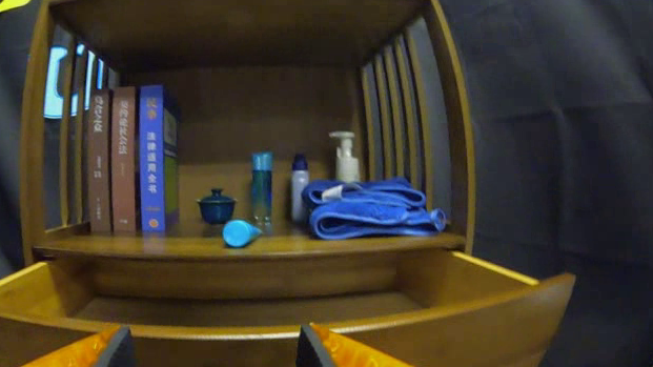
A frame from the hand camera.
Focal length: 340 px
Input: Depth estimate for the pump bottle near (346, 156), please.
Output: 65.1 centimeters
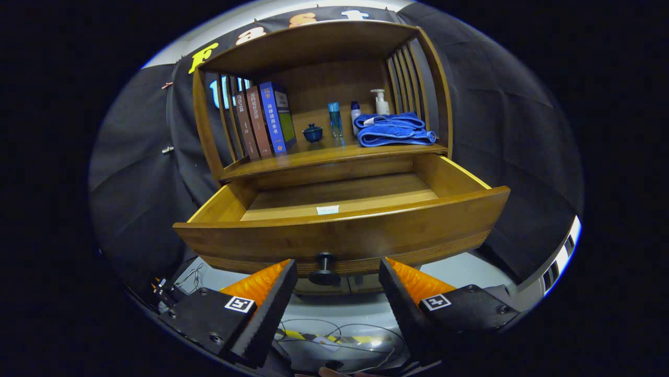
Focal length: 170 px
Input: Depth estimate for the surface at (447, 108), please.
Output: 25.1 centimeters
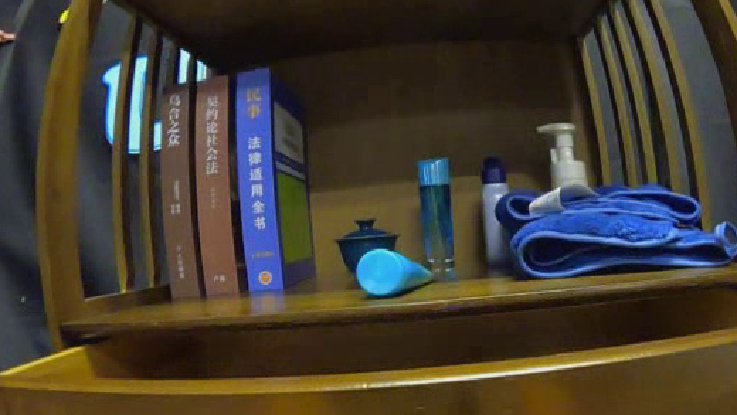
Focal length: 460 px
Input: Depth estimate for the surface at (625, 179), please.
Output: 50.0 centimeters
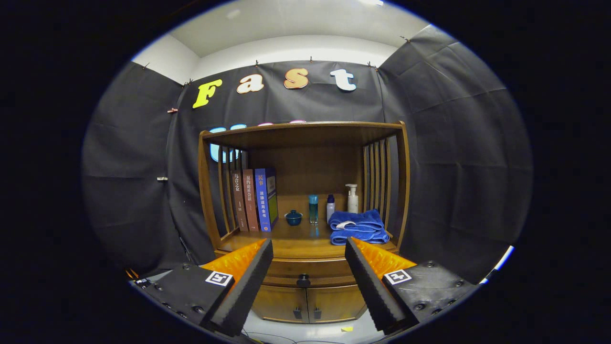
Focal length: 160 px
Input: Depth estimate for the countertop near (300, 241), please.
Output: 46.8 centimeters
